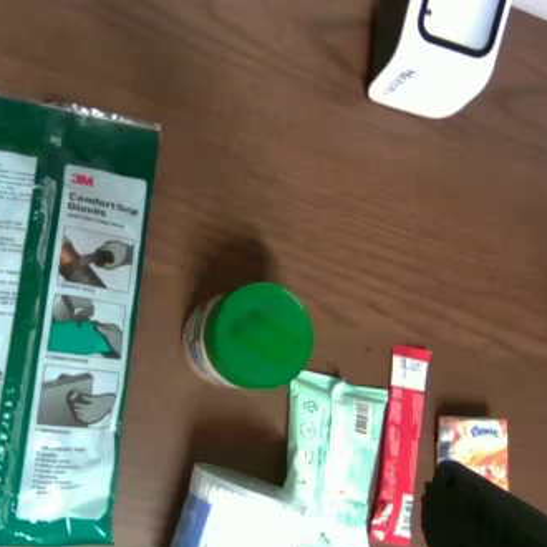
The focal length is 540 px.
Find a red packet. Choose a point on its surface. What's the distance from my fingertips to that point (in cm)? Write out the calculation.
Where the fingertips would meet: pixel (192, 489), depth ≈ 9.5 cm
Red packet: pixel (395, 504), depth ≈ 42.0 cm
Ahead = object depth − fingertip depth = 42.0 − 9.5 = 32.5 cm
Right of the fingertips ≈ 15.6 cm
Down from the fingertips ≈ 12.8 cm
Distance = √(ahead² + right² + down²) = √(32.5² + 15.6² + 12.8²) = 38.3 cm
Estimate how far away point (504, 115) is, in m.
0.511
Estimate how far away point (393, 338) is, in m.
0.450
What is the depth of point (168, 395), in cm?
39.5
